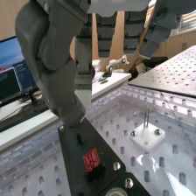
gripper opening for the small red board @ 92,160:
2 cm
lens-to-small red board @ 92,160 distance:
16 cm
